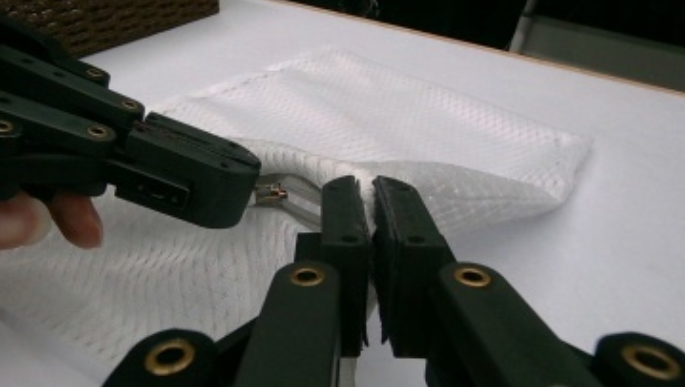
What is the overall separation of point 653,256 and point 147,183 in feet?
0.85

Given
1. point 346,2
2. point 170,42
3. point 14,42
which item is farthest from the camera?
point 346,2

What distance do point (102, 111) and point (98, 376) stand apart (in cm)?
10.7

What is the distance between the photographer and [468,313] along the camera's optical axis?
6.2 centimetres

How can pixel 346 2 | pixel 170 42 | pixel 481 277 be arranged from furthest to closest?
pixel 346 2 → pixel 170 42 → pixel 481 277

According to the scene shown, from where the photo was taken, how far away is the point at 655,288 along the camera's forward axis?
216 millimetres

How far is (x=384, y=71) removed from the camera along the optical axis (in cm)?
39.2

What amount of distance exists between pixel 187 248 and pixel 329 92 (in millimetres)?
202

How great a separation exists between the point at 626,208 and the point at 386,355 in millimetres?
193

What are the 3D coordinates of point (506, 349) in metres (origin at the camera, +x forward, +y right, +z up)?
(0.054, 0.021, -0.020)

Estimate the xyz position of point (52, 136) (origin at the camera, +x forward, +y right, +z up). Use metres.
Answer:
(0.115, -0.082, 0.016)

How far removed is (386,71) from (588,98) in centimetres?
18.6

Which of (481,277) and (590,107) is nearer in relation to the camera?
(481,277)

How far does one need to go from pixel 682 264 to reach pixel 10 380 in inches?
12.90

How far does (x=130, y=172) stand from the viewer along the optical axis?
12.3 cm

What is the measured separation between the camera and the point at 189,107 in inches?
12.86

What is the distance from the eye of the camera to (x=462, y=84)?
1.279 ft

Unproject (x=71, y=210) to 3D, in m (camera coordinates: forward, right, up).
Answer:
(0.136, -0.092, -0.006)

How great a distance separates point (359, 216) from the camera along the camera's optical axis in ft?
0.29

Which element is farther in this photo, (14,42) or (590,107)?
(590,107)

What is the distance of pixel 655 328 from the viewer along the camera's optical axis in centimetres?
19.7

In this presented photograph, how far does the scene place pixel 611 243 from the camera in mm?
240

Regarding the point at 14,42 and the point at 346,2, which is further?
the point at 346,2
